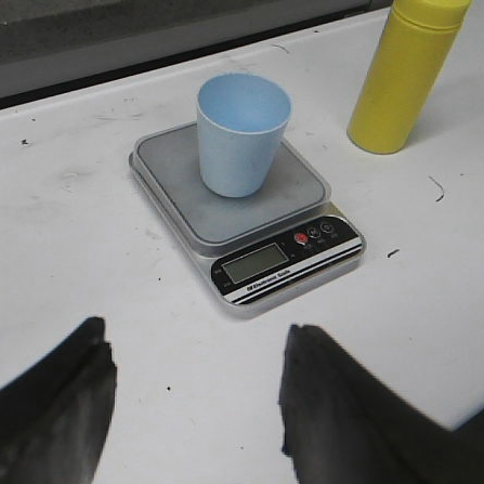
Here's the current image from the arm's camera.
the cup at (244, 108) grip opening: 6.6 cm.
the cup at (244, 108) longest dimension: 10.0 cm.
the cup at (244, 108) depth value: 45.2 cm.
